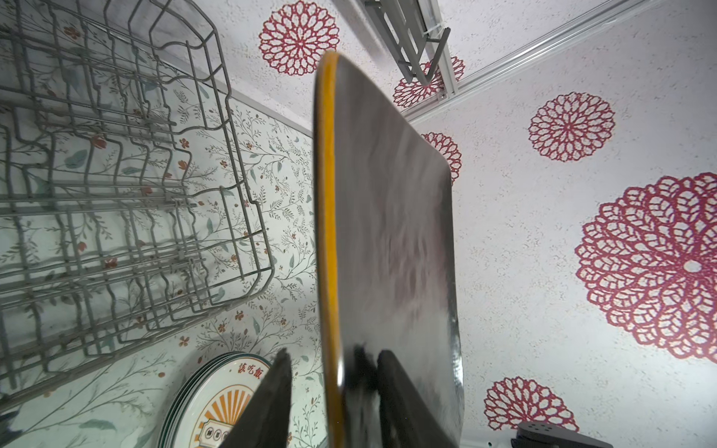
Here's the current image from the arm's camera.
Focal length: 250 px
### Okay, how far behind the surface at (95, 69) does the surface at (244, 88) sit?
26.0 centimetres

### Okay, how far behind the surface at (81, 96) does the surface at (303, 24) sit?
16.5 centimetres

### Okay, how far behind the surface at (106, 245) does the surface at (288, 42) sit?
21.2 centimetres

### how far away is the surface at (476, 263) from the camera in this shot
77.3 centimetres

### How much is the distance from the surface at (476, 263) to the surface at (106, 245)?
86.0 centimetres

